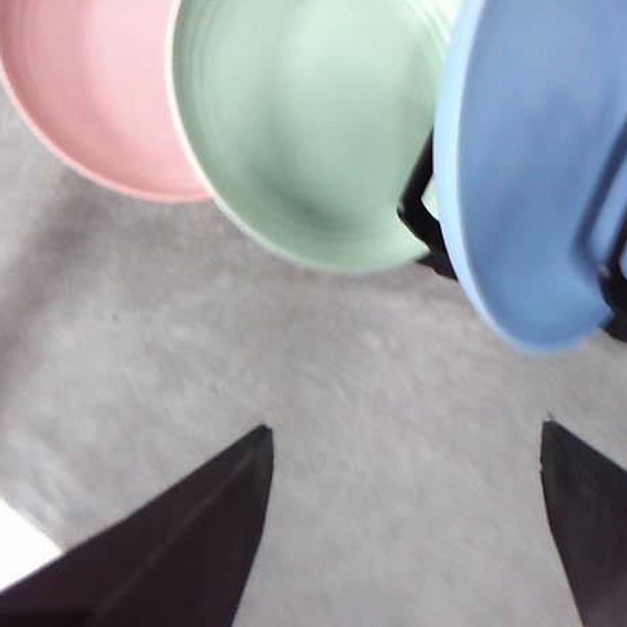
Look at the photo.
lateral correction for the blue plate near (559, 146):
Right 3.0 in
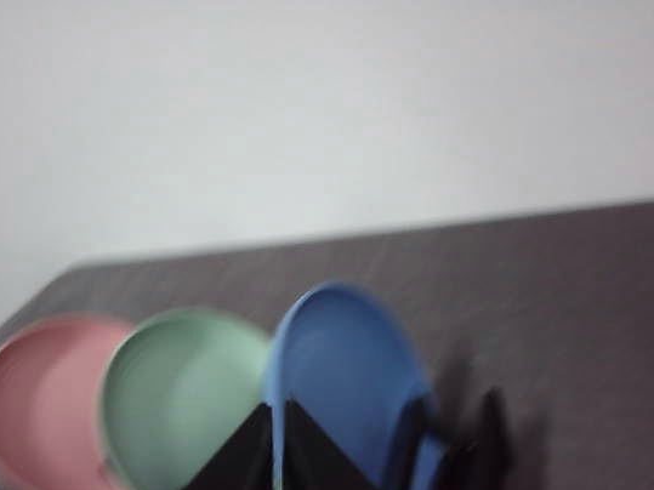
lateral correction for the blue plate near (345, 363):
Right 2.0 in
